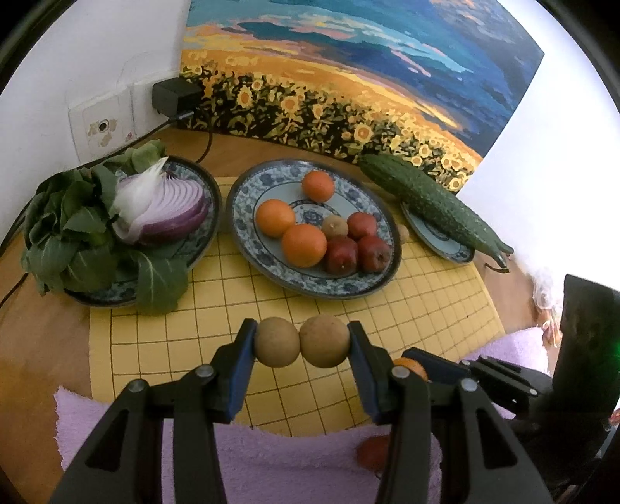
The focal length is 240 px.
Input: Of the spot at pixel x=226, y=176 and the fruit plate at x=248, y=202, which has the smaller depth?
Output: the fruit plate at x=248, y=202
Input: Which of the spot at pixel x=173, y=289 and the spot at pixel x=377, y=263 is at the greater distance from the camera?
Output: the spot at pixel x=377, y=263
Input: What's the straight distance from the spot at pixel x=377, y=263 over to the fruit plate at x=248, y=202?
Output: 0.130m
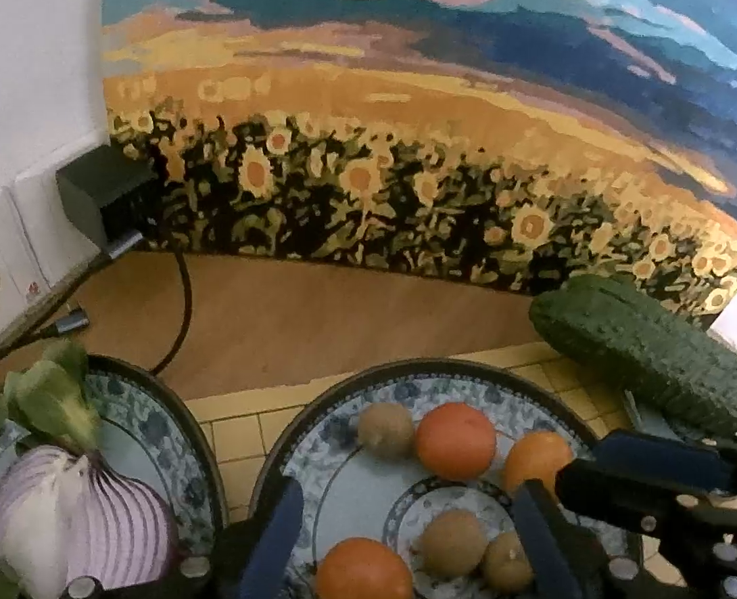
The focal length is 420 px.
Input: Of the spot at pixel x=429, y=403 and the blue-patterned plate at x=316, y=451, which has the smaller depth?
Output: the blue-patterned plate at x=316, y=451
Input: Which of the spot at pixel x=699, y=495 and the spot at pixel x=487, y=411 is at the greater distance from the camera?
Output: the spot at pixel x=487, y=411
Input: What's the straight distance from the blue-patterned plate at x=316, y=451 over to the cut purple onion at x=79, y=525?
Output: 0.104m
